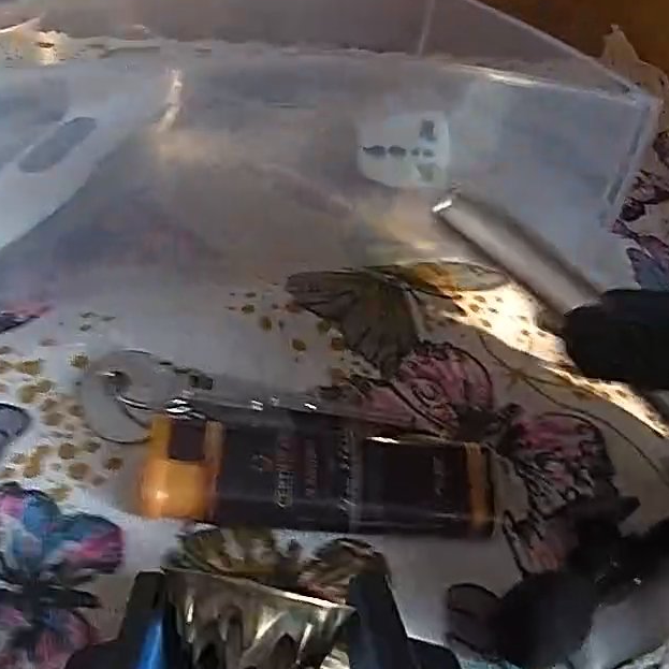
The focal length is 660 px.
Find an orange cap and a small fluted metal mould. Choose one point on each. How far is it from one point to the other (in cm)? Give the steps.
Orange cap: pixel (179, 479), depth ≈ 13.7 cm
Small fluted metal mould: pixel (259, 646), depth ≈ 10.4 cm
Offset across the image ≈ 3.0 cm
Depth offset = 13.7 - 10.4 = 3.3 cm
Total distance = sqrt(offset across the image^2 + depth offset^2) = sqrt(3.0^2 + 3.3^2) = 4.5 cm
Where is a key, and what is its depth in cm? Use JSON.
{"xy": [119, 405], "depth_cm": 16.1}
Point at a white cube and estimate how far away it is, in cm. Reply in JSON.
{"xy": [404, 147], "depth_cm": 17.9}
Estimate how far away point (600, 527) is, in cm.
14.8
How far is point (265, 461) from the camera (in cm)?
14.0
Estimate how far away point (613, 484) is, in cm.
16.0
